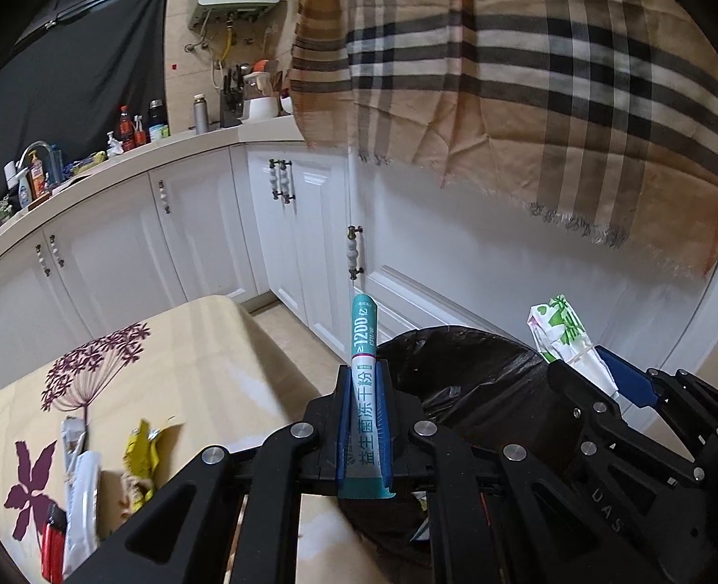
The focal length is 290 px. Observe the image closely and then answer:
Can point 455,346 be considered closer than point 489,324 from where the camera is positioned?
Yes

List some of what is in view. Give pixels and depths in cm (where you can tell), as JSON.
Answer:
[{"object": "white sachet", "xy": [81, 495]}, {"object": "red packet", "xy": [53, 546]}, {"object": "hanging plaid cloth", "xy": [547, 103], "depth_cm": 17.5}, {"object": "cream floral cloth", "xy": [170, 362], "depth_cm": 20.2}, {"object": "bin", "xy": [458, 362], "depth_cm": 33.9}]

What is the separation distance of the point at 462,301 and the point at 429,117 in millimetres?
273

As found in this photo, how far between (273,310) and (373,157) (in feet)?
3.143

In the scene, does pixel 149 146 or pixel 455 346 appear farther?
pixel 149 146

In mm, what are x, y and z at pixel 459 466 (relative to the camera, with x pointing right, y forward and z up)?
(25, 60, -44)

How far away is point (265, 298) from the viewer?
1.226 meters

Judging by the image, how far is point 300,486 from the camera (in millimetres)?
62

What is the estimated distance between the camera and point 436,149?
0.930 feet

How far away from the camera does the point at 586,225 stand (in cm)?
20.4

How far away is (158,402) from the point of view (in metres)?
0.169

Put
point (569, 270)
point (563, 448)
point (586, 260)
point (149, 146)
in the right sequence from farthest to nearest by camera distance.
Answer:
point (149, 146), point (569, 270), point (586, 260), point (563, 448)

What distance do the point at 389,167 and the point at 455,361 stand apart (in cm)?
31.2

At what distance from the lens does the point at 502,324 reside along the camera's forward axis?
0.382 meters

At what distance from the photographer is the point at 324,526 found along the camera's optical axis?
0.362 ft

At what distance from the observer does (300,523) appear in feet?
0.363

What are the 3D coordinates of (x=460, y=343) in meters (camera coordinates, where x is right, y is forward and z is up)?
(0.123, 0.333, -0.062)

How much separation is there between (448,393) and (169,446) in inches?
12.43
